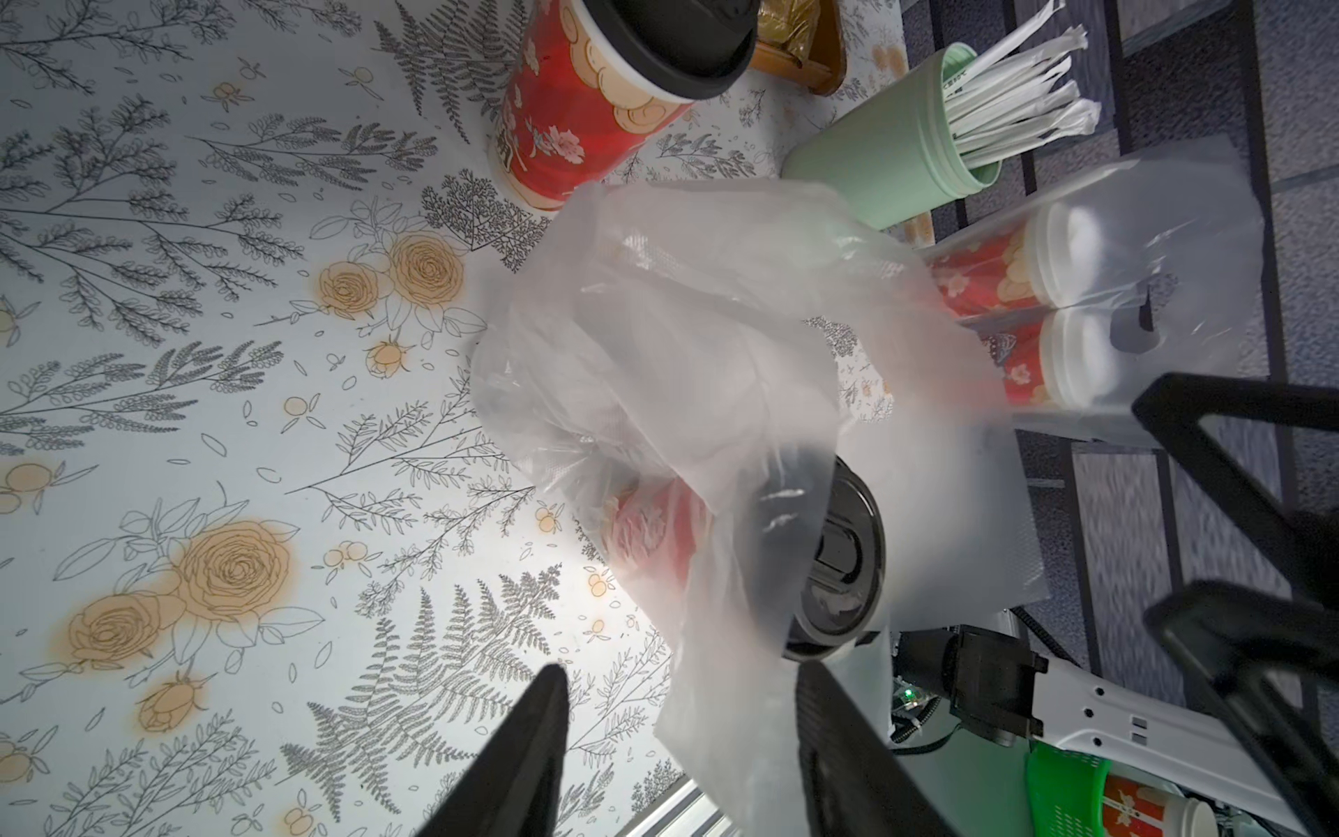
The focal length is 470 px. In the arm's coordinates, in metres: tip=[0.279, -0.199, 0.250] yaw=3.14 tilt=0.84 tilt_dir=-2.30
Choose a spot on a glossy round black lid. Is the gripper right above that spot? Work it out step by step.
Glossy round black lid: pixel (685, 42)
Going straight down, the gripper lands at: (447, 548)
Offset right in the image: about 0.039 m
Offset up in the image: about 0.189 m
Image right, in the arm's axes = (cos(yaw), sin(yaw)) = (cos(3.14), sin(3.14)) = (-1.000, 0.002)
Image up, in the arm's axes = (-sin(yaw), cos(yaw)) = (-0.002, -1.000)
Move = offset right * image right + offset up * image up = 0.039 * (-1.000, 0.002) + 0.189 * (-0.002, -1.000) = (-0.039, -0.189) m
Target = tip + move = (0.279, -0.199) + (-0.039, -0.189) = (0.240, -0.388) m
Distance to move = sqrt((-0.039)^2 + (-0.189)^2) = 0.193 m
Lined up (within 0.02 m)? 0.193 >= 0.02, so no
